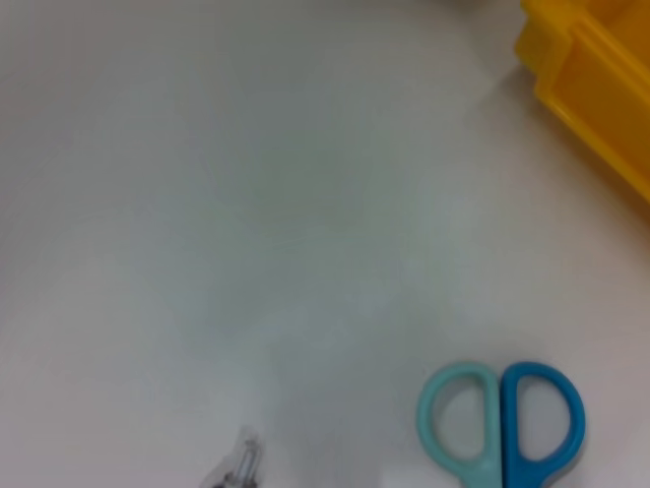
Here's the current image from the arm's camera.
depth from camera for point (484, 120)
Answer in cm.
21.8 centimeters.
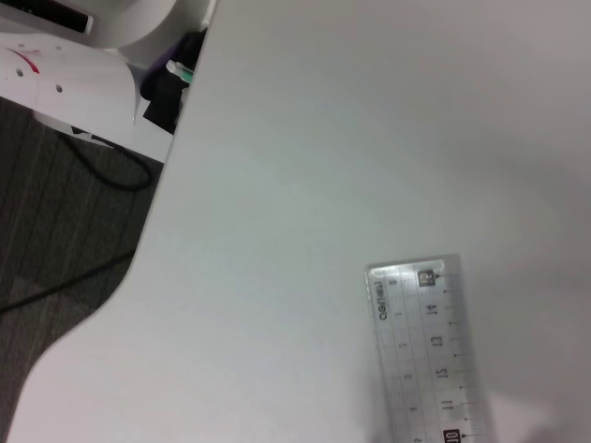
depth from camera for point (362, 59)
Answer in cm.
17.7 centimeters.
